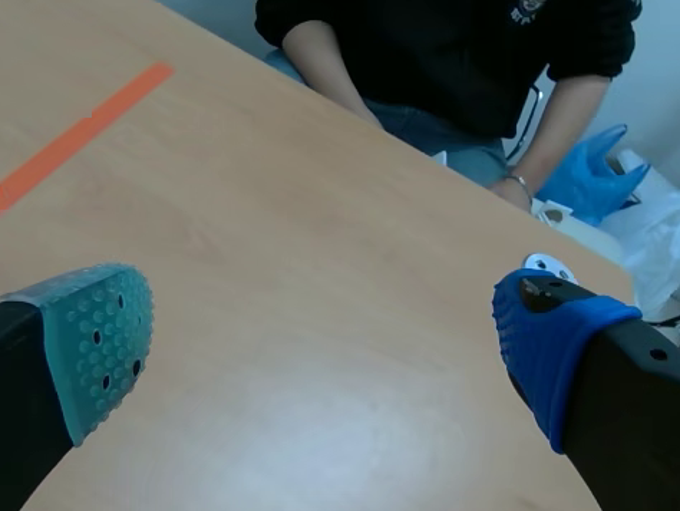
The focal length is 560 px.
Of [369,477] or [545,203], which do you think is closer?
[369,477]

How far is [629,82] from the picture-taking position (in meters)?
1.981

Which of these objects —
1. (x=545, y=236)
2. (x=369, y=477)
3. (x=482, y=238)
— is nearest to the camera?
(x=369, y=477)

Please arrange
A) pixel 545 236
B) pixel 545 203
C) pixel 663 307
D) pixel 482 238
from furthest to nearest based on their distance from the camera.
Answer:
pixel 663 307 → pixel 545 203 → pixel 545 236 → pixel 482 238

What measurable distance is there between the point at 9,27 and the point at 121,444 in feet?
1.339

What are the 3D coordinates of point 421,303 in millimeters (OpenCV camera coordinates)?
(75, 45, 514)

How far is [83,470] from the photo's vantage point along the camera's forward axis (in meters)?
0.332

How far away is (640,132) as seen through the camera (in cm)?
213.5

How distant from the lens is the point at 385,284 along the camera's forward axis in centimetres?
51.2

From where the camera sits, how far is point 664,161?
89.35 inches

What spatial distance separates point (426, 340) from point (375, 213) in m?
0.147

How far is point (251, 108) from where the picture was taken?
0.594 m

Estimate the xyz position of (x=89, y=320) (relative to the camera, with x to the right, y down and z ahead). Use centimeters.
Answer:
(-4.6, 1.2, 10.7)

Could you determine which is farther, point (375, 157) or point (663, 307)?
point (663, 307)

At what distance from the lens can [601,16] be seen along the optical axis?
843mm

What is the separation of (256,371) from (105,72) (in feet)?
1.081

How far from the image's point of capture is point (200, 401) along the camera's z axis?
383 mm

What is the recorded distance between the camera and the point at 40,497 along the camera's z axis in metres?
0.317

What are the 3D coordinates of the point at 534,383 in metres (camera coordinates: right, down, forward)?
(0.039, 0.026, 0.109)

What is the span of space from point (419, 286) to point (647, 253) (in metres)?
1.456

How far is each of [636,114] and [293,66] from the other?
168.7cm

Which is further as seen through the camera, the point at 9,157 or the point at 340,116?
the point at 340,116

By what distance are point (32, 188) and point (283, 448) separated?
10.67 inches
